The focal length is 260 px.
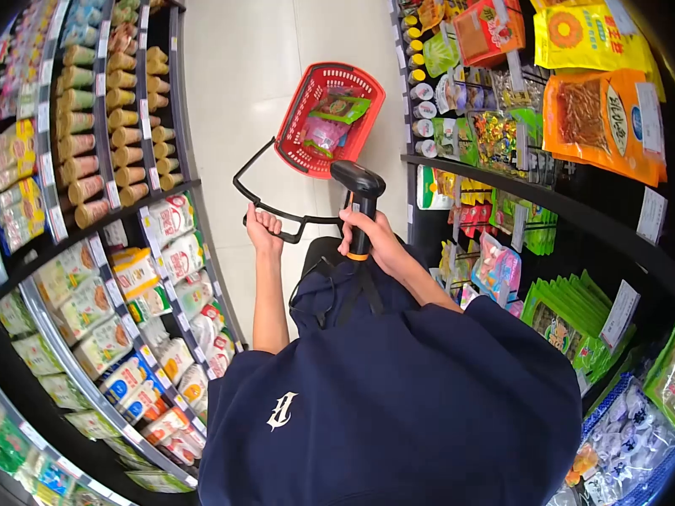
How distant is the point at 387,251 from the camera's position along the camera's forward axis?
40.2 centimetres

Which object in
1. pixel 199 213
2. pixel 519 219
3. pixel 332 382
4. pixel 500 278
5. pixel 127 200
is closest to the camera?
pixel 332 382

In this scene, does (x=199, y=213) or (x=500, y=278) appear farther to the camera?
(x=199, y=213)

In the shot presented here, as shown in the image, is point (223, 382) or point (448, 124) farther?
point (448, 124)

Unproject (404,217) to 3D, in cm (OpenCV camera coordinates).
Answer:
(34.7, -18.7, 131.5)

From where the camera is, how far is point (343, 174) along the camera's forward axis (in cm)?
41.7

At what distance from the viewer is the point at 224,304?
1.497 meters

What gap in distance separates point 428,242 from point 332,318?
1.159 meters

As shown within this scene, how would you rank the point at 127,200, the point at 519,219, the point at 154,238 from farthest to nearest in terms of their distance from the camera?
the point at 154,238 → the point at 127,200 → the point at 519,219

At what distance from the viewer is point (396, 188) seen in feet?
4.294

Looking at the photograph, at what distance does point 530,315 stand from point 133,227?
1.338 metres

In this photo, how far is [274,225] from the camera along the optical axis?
0.592 metres

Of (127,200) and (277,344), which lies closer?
(277,344)

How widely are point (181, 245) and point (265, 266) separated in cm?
87.0

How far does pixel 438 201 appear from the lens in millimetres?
1181

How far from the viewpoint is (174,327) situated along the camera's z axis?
1.027 m

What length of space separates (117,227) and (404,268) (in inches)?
43.14

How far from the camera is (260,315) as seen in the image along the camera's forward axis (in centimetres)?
49.3

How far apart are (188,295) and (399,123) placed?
1441mm

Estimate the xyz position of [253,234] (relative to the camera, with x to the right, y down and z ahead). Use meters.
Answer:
(-0.186, -0.043, 0.557)

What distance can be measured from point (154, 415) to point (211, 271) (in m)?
0.880

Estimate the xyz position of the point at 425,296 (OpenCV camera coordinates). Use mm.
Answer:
(143, 68, 398)

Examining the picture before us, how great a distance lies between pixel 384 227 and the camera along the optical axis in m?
0.407
